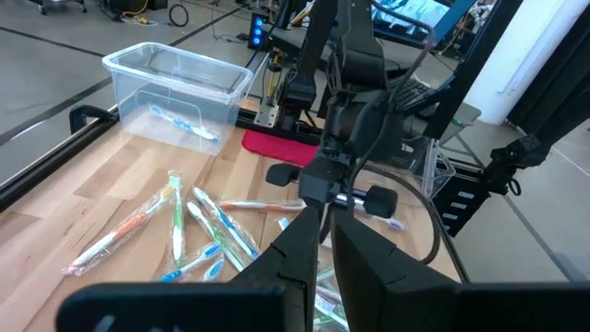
In the actual world, the spot at (22, 108) is how far from the spot at (506, 47), in metres? Number only.
4.620
Tell me whether the spot at (243, 148) is closer to the camera than the spot at (374, 61).
No
What is the Euclidean distance between the spot at (474, 61) and the spot at (374, 61), in metres? Number only.
0.378
Estimate the camera's range to the spot at (474, 61). Use metres. Number only.
0.635
